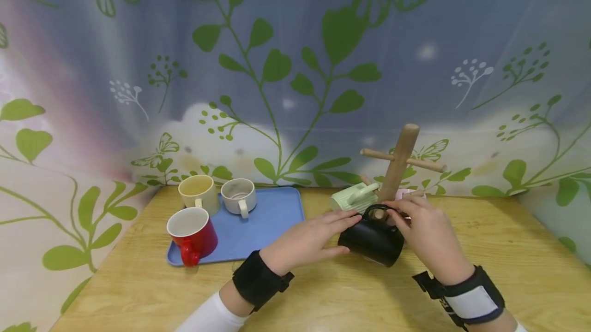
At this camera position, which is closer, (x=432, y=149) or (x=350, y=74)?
(x=350, y=74)

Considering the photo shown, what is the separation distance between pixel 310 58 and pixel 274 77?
7.2cm

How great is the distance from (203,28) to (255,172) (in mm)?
360

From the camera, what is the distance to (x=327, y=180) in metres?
0.60

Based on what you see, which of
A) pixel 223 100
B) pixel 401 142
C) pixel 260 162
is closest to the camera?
pixel 401 142

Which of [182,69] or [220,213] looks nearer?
[182,69]

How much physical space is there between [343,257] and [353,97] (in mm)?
356

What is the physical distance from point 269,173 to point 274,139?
12.0cm

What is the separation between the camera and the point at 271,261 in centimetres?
32.9

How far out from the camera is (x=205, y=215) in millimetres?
470

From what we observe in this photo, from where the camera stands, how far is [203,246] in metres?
0.48

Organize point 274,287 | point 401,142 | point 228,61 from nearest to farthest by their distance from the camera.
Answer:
1. point 274,287
2. point 401,142
3. point 228,61

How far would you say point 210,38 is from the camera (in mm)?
382

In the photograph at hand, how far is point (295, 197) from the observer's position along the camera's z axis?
63.4 centimetres

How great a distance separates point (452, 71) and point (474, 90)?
5.7 centimetres

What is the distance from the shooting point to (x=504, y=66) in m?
0.36

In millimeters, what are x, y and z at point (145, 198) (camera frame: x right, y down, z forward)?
(-398, 97, 618)

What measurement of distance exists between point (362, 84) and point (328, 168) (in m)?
0.23

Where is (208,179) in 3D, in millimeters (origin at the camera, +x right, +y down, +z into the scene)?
(-210, 36, 562)

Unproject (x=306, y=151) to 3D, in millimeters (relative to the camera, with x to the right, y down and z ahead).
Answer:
(24, -38, 528)

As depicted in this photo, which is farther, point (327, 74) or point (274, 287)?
point (327, 74)

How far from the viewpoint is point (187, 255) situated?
0.43 meters

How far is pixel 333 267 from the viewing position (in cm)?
47.0
